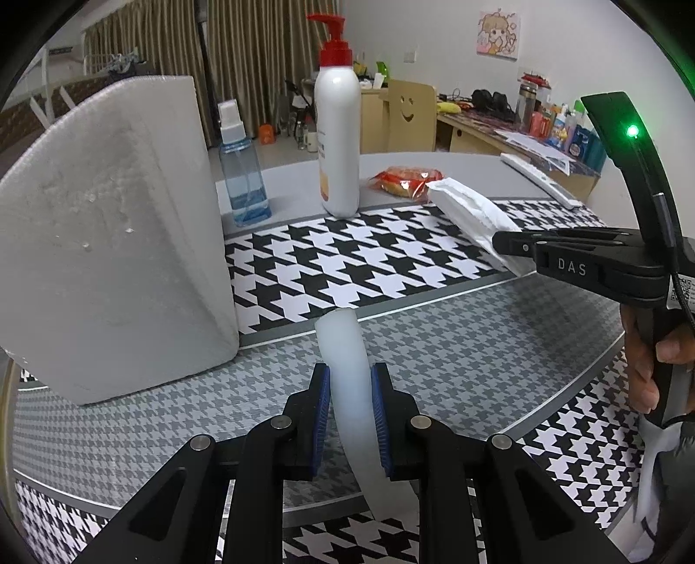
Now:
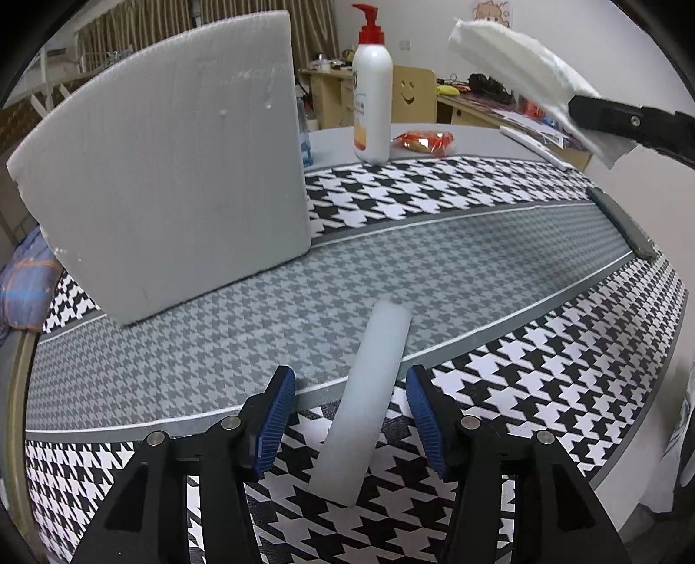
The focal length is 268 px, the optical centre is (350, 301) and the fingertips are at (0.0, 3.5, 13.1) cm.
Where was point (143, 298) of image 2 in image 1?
[89, 390]
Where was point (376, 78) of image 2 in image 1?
[337, 113]
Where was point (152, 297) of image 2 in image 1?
[96, 390]
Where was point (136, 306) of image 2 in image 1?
[82, 394]
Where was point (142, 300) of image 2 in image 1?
[85, 390]
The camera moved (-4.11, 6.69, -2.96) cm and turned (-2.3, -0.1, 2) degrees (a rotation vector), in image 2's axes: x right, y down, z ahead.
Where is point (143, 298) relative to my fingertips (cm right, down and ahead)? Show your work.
Same point in image 1: (89, 390)
Lens distortion: too large to triangulate
Depth by eye ≈ 14.2 cm
Right of the camera ≈ -14.1 cm
Down from the camera ≈ -0.2 cm
Offset = (right, down, depth) − fingertips = (-14.1, -0.2, 14.2) − (0.0, 3.5, 13.1) = (-14.1, -3.7, 1.1) cm
Between the fingers? no
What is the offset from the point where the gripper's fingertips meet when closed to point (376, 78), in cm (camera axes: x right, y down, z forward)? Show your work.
Same point in image 1: (337, 113)
Lens distortion: too large to triangulate
Depth by eye ≈ 19.5 cm
Right of the camera ≈ 2.6 cm
Down from the camera ≈ -22.2 cm
Offset = (right, down, depth) − fingertips = (2.6, -22.2, 19.5) − (0.0, 3.5, 13.1) = (2.6, -25.7, 6.4) cm
Between the fingers? no
